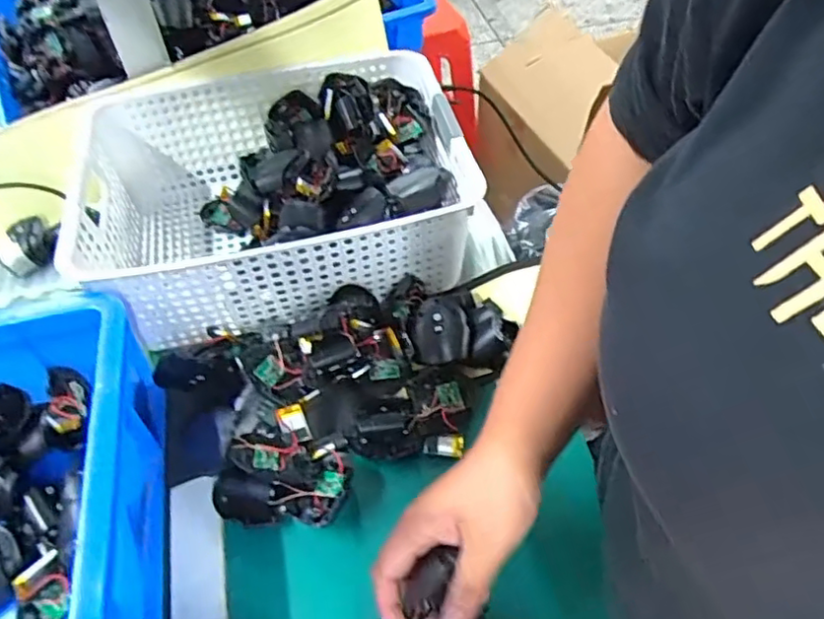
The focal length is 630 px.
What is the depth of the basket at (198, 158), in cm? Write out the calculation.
Edge pixels: (56, 268), (484, 176)
Real size ≈ 43.3 cm
Size in the image = √((484 − 56)² + (268 − 176)²) = 438 px
Distance = focal length × real size / size in the image = 630 × 43.3 / 438 = 62.3 cm
